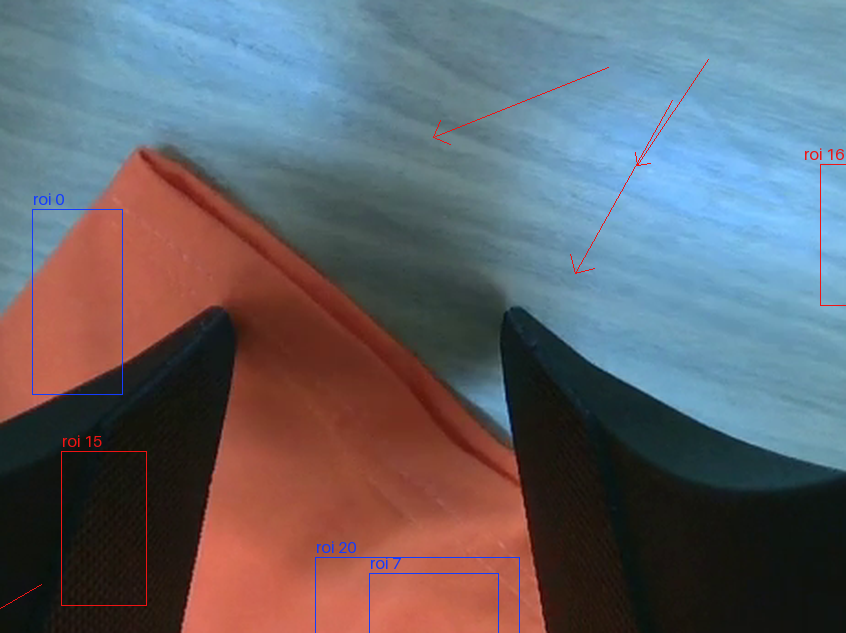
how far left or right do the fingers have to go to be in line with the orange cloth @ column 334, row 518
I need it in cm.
0.7 cm left
